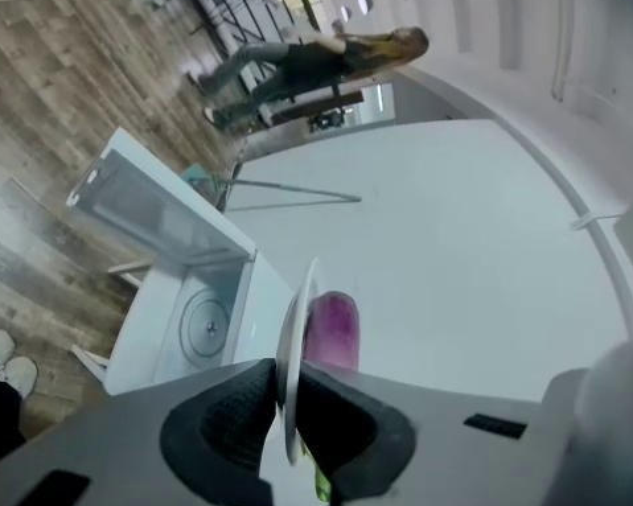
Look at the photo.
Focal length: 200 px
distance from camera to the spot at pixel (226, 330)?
55.0 cm
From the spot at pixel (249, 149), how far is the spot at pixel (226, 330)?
176.7 cm
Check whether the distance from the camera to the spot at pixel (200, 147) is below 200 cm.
yes
